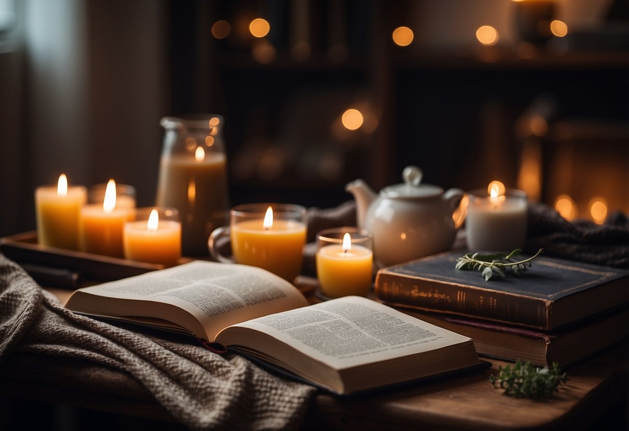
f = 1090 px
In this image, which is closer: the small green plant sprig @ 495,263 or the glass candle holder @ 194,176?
Pretty sure it's the small green plant sprig.
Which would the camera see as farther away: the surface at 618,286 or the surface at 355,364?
I'd go with the surface at 618,286.
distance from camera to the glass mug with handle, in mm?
Somewhere near 1136 millimeters.
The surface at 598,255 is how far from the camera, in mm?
It's about 1102 millimeters away.
